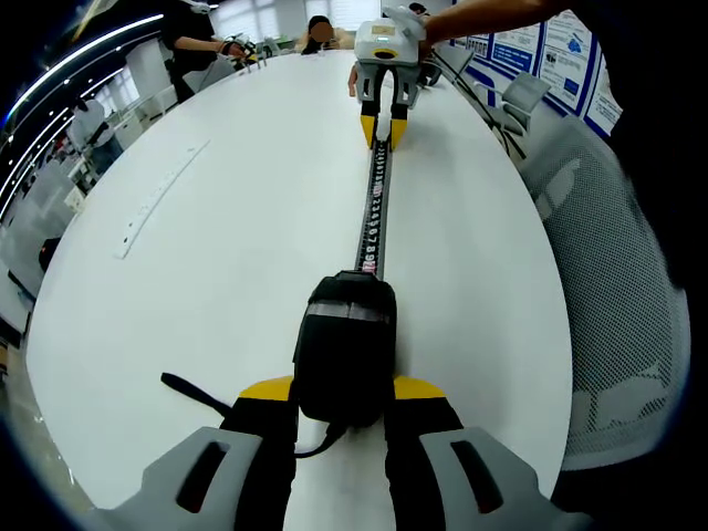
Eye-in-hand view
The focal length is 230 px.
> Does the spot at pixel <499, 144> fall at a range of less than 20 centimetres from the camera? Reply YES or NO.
NO.
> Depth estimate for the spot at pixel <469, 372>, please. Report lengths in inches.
6.3 inches.
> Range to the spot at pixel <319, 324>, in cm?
9.8 centimetres.
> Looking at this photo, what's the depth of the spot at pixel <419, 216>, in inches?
9.4 inches.
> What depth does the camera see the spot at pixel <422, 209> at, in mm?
245 millimetres.
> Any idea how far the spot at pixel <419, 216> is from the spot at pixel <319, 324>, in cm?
18.6 centimetres.
